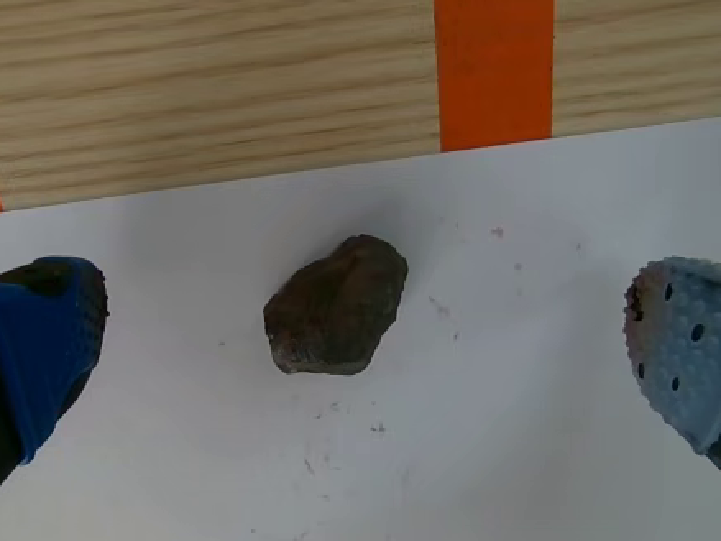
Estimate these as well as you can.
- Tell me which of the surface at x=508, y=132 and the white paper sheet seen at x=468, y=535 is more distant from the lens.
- The white paper sheet seen at x=468, y=535 is further.
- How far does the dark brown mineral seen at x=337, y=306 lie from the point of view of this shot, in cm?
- That's 11 centimetres.
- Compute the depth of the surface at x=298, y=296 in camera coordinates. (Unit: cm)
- Approximately 12 centimetres.
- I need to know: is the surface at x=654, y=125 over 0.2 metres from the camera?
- no
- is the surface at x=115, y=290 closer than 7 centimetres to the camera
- no
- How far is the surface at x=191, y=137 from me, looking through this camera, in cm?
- About 11 centimetres.
